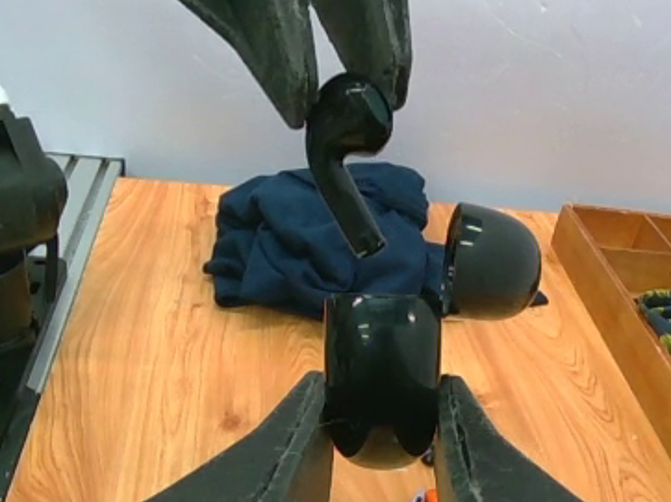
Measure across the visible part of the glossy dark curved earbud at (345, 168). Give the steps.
Actual size ~ 2.9 cm
Endpoints: (342, 231), (352, 74)
Apparent size = sqrt((352 - 342)**2 + (231 - 74)**2) = 157 px
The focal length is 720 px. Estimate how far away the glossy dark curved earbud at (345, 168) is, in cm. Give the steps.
Depth = focal length * actual size / apparent size = 720 * 2.9 / 157 = 13.3 cm
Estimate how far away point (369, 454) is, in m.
0.125
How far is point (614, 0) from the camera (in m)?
0.736
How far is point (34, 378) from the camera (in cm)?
45.3
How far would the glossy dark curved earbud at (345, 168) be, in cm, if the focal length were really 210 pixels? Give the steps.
Depth = focal length * actual size / apparent size = 210 * 2.9 / 157 = 3.9 cm
